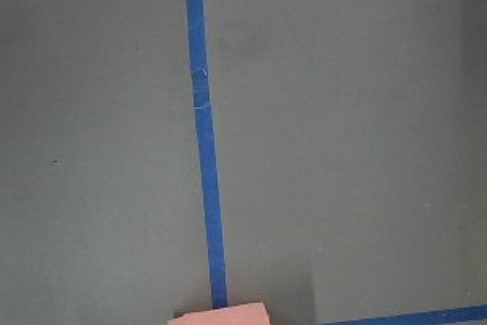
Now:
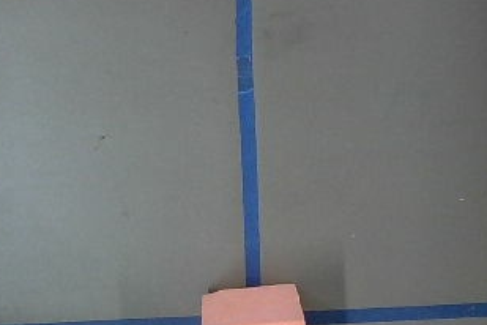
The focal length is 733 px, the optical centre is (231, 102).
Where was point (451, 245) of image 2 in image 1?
[419, 252]
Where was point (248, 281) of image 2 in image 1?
[214, 303]
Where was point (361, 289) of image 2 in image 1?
[331, 303]
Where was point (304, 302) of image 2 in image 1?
[274, 321]
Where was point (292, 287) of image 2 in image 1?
[260, 307]
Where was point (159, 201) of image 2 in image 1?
[117, 225]
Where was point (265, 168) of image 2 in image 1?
[226, 184]
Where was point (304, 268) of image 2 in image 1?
[272, 285]
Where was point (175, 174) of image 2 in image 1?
[132, 196]
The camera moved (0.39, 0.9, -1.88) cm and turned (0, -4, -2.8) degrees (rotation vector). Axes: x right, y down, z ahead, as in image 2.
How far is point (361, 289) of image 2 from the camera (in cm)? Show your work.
Match in image 1: (331, 303)
Lens distortion: small
With the camera's turn undone = (331, 303) rotated by (0, 4, 2.8) degrees = (374, 311)
Parallax in y = 311 - 289 = 22 px
Pixels from centre = 311 - 102 = 209 px
Depth = (focal length * move down - pixels from centre * move ahead) / parallax = (733 * 0.9 - 209 * (-1.88)) / 22 = (659.7 - (-392.92)) / 22 = 1052.62 / 22 = 47.8 cm
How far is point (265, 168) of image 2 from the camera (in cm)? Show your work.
Match in image 1: (226, 184)
Lens distortion: small
With the camera's turn undone = (226, 184) rotated by (0, 4, 2.8) degrees = (273, 185)
Parallax in y = 185 - 168 = 17 px
Pixels from centre = 185 - 102 = 83 px
Depth = (focal length * move down - pixels from centre * move ahead) / parallax = (733 * 0.9 - 83 * (-1.88)) / 17 = (659.7 - (-156.04)) / 17 = 815.74 / 17 = 48.0 cm
